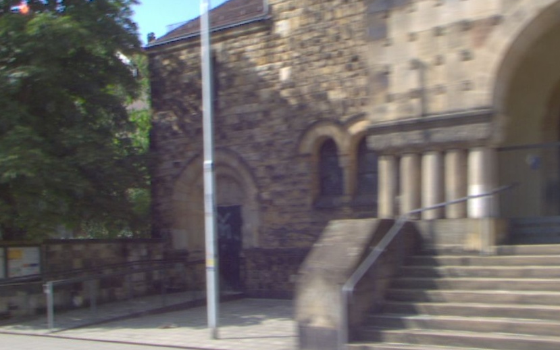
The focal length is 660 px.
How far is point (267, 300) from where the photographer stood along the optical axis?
53.5 feet

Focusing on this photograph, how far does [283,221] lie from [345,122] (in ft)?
9.42

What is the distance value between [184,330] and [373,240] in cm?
415

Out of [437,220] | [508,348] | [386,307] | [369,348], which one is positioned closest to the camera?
[508,348]

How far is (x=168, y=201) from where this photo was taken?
1899 cm

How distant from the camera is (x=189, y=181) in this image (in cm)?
1865

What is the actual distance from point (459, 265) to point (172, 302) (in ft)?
23.9

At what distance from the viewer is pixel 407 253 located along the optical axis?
428 inches

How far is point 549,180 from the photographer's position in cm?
1091

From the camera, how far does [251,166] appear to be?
17507mm

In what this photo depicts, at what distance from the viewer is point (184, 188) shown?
1870 centimetres

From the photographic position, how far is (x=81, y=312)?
1437 centimetres

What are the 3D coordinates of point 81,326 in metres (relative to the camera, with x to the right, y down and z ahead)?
(-3.86, 2.82, 12.65)

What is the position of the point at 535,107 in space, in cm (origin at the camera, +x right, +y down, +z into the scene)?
(498, -124, 1315)

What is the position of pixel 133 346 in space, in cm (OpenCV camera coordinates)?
(-230, 258, 1019)

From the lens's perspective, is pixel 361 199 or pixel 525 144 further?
pixel 361 199

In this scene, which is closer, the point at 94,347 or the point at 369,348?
the point at 369,348

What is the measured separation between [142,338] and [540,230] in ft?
22.5

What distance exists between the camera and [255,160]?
17.4 metres

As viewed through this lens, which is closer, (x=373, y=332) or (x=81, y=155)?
(x=373, y=332)

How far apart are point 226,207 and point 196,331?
6970mm

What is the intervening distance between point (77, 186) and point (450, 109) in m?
7.82

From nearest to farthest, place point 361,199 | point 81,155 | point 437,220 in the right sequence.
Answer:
point 437,220, point 81,155, point 361,199
